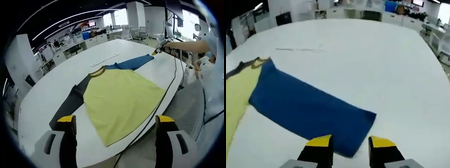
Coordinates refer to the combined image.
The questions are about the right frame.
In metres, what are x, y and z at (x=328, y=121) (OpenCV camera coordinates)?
(-0.017, 0.062, 0.171)

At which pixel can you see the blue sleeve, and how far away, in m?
[310,110], 0.189 m

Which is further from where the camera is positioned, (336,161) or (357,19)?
(357,19)

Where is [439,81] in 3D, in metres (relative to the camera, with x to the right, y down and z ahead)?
(0.300, -0.013, 0.209)

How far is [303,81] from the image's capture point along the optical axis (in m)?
0.25

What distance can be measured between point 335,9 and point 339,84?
7.468 ft

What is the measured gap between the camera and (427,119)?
0.14 m

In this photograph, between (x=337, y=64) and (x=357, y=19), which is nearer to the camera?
(x=337, y=64)

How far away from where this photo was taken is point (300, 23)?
858 mm

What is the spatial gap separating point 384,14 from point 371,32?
1667 mm

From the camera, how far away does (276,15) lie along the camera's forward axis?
2.23 metres

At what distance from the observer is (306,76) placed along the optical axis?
0.860 ft

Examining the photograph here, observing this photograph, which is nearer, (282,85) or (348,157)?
(348,157)

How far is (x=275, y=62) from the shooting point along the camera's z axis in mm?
347

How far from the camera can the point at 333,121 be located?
0.556 ft

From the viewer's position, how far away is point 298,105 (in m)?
0.20

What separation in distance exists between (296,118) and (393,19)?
2180 mm

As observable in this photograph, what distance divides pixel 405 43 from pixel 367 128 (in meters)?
0.44
